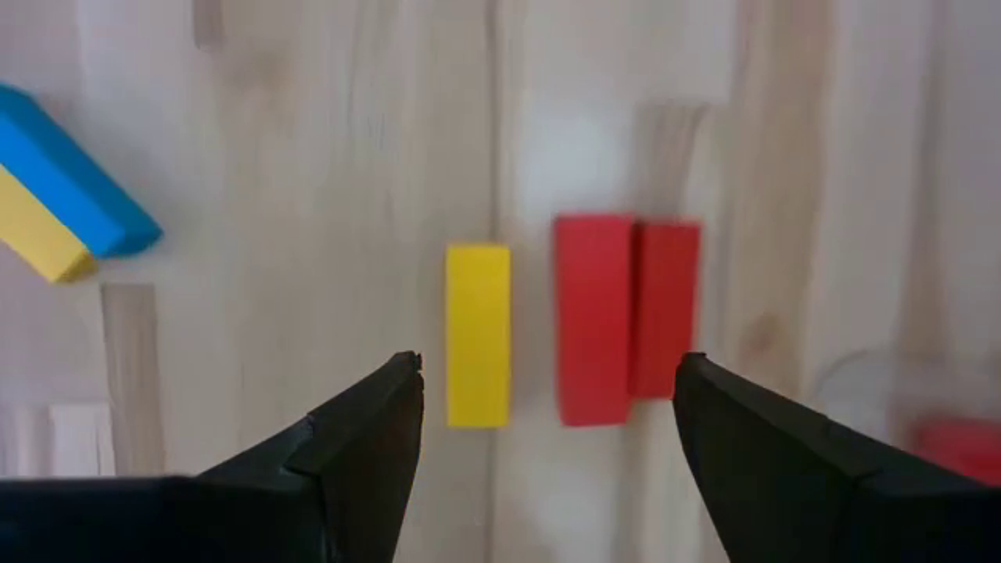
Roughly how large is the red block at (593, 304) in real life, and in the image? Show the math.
Actual size ≈ 8.7 cm
Edges: (593, 215), (593, 424)
Apparent size = 424 − 215 = 209 px
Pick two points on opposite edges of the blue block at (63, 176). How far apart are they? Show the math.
Actual size ≈ 2.4 cm
Edges: (40, 200), (85, 155)
Apparent size = √((85 − 40)² + (200 − 155)²) = 64 px
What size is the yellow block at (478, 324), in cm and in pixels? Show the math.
Actual size ≈ 7.5 cm
Edges: (478, 246), (478, 427)
Apparent size = 427 − 246 = 181 px
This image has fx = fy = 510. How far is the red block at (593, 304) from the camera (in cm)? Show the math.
Depth = focal length × actual size / apparent size = 510 × 8.7 / 209 = 21.2 cm
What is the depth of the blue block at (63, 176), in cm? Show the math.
Depth = focal length × actual size / apparent size = 510 × 2.4 / 64 = 19.1 cm
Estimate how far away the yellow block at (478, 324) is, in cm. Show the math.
Depth = focal length × actual size / apparent size = 510 × 7.5 / 181 = 21.1 cm
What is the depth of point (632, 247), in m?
0.21
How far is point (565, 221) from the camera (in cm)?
20.6
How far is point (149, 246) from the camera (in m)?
0.21
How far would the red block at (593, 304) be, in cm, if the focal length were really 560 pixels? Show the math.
Depth = focal length × actual size / apparent size = 560 × 8.7 / 209 = 23.3 cm
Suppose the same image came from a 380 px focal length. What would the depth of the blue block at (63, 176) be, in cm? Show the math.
Depth = focal length × actual size / apparent size = 380 × 2.4 / 64 = 14.2 cm
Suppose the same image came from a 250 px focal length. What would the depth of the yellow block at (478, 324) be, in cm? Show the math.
Depth = focal length × actual size / apparent size = 250 × 7.5 / 181 = 10.4 cm
